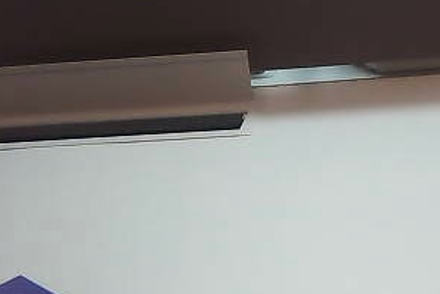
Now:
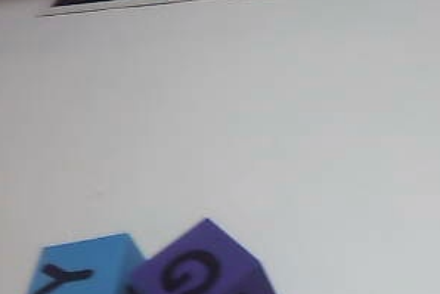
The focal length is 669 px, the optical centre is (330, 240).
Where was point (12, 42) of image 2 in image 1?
out of view
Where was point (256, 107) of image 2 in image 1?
[86, 221]
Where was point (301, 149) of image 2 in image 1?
[127, 250]
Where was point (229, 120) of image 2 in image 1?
[58, 231]
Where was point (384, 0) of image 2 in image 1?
[215, 150]
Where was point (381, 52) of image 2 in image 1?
[210, 182]
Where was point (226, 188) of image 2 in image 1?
[46, 281]
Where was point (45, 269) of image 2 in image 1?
out of view
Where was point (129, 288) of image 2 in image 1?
out of view
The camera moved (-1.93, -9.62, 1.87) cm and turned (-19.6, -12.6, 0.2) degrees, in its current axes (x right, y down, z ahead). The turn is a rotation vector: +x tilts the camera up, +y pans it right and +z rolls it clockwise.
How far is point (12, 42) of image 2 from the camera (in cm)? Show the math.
Match in image 1: out of view, so can't triangulate
Depth ≈ 66.5 cm
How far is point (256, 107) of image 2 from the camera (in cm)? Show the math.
Match in image 1: (86, 221)
Lens distortion: small
Without the rotation = (86, 221) rotated by (19.6, 12.6, -0.2) degrees = (233, -12)
Shift in y = -12 − 107 = -119 px
Pixels from centre = -12 − 240 = -252 px
Depth = (focal length × move down − pixels from centre × move ahead) / shift = (669 × (-9.62) − (-252) × 1.87) / (-119) = (-6435.78 − (-471.24)) / (-119) = -5964.54 / (-119) = 50.1 cm
